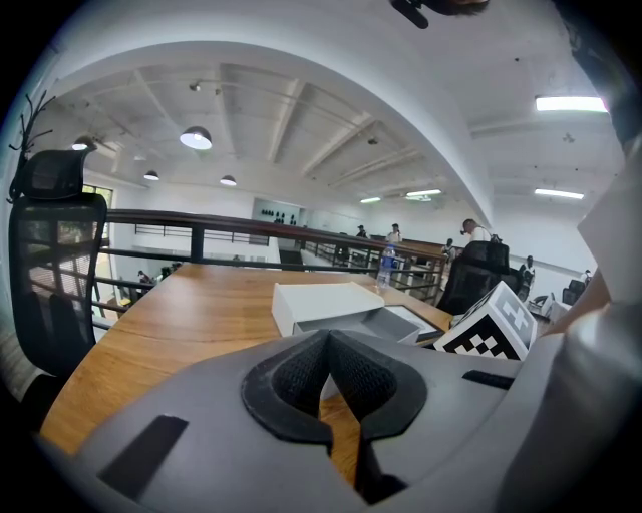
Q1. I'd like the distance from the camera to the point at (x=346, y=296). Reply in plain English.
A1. The distance from the camera to the point at (x=346, y=296) is 38.4 cm.

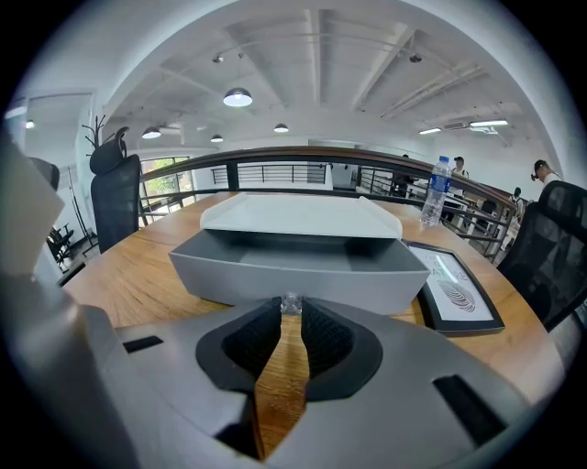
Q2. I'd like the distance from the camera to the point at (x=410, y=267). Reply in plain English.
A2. The distance from the camera to the point at (x=410, y=267) is 12.5 cm.

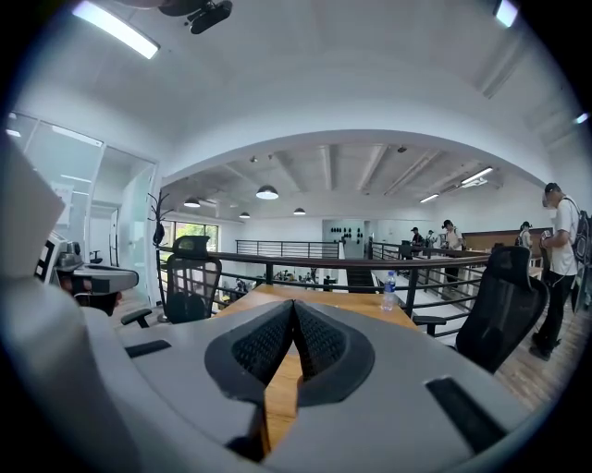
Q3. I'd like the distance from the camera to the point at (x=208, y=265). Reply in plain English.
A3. The distance from the camera to the point at (x=208, y=265) is 85.9 cm.

